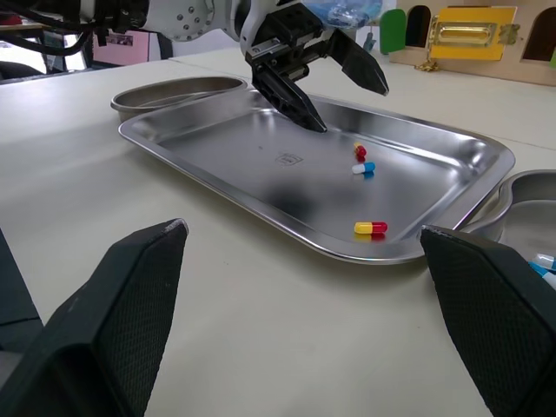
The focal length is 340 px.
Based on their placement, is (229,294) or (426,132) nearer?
(229,294)

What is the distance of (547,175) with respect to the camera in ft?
0.760

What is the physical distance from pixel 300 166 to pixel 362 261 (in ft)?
0.482

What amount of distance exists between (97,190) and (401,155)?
10.54 inches

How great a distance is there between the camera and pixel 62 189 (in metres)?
0.278

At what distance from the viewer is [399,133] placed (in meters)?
0.327

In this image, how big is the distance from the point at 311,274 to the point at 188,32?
10.36 inches

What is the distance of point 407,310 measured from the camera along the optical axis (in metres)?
0.163

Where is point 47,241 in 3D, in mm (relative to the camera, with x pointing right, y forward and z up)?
(-150, 220, -21)

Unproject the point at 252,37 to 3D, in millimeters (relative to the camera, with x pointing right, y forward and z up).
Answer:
(-20, 281, 145)

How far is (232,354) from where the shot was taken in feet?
0.479

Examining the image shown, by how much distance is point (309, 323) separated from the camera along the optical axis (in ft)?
0.522

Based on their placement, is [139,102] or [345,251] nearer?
[345,251]

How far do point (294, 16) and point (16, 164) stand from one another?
0.955ft

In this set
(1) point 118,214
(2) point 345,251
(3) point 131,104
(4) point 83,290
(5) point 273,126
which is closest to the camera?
(4) point 83,290

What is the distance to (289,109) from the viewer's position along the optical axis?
28.0cm

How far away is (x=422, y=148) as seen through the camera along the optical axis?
0.312 metres

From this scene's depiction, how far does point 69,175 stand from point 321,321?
264mm

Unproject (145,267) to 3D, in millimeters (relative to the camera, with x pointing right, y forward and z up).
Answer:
(-28, 71, -12)

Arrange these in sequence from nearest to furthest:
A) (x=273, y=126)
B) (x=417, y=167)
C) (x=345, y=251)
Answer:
(x=345, y=251)
(x=417, y=167)
(x=273, y=126)

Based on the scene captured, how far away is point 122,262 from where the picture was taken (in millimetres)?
69

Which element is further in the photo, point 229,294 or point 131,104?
point 131,104

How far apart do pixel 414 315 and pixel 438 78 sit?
1.716 feet
